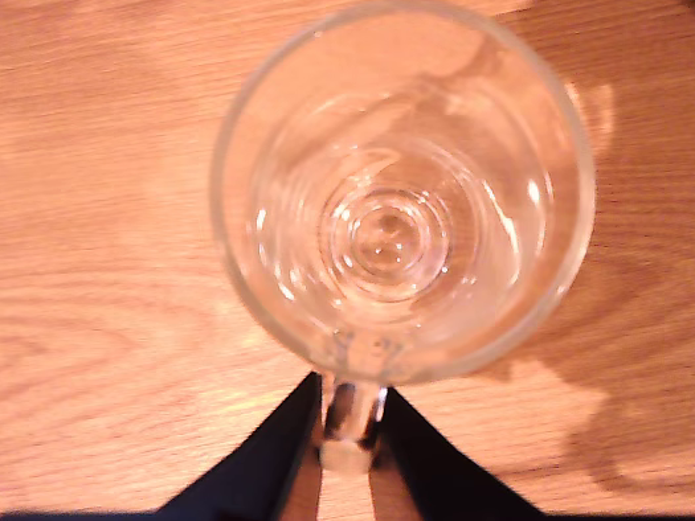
Prompt: is the spot at pixel (72, 158) closer than 32 cm to the camera
Response: Yes.

Prompt: Range to the spot at pixel (575, 508)?
Response: 20.1 cm.

Prompt: How do the spot at pixel (608, 414) and the spot at pixel (167, 60) compare, which is closer to the camera?
Response: The spot at pixel (608, 414).

Prompt: Quick one: depth of the spot at pixel (602, 471)?
Response: 20.0 cm.

Prompt: Between the spot at pixel (72, 158) and the spot at pixel (215, 422), how far is it?
Response: 11.7 cm.

Prompt: does the spot at pixel (215, 422) sit further than 40 cm away from the lens
Response: No.

